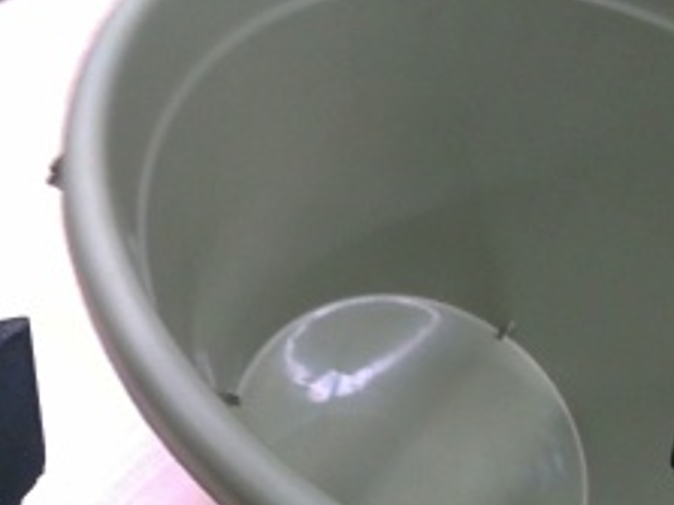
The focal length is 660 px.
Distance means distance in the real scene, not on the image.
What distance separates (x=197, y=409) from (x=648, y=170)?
7.40 inches

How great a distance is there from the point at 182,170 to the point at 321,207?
0.218 ft

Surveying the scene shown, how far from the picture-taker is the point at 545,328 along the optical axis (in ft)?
0.840

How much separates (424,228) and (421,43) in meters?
0.067

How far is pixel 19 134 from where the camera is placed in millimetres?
392

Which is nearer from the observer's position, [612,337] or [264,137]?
[264,137]

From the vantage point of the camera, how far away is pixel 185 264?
0.620ft

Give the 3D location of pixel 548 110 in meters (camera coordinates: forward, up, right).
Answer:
(0.232, 0.048, 0.072)

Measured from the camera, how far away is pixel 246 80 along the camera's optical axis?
0.647ft

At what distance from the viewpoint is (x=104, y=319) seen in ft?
0.336

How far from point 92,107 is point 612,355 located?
19.6 cm

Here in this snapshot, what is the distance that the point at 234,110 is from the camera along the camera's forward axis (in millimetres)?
196

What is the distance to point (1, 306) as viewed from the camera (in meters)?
0.319

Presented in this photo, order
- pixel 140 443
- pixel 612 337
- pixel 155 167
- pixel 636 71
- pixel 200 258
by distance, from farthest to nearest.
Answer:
pixel 140 443 > pixel 612 337 > pixel 636 71 > pixel 200 258 > pixel 155 167

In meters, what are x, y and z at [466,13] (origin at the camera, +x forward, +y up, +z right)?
(0.222, 0.077, 0.042)

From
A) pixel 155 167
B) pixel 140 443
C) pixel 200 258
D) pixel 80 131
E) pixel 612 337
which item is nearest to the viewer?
pixel 80 131

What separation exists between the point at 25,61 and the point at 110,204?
0.381 meters

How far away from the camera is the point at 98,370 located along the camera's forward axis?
0.303 metres

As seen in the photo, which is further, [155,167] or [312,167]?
[312,167]

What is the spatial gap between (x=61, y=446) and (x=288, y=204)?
0.510 feet

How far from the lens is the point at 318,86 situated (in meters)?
0.217

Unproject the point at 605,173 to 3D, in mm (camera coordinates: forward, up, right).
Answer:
(234, 27, 92)

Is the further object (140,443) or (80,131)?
(140,443)
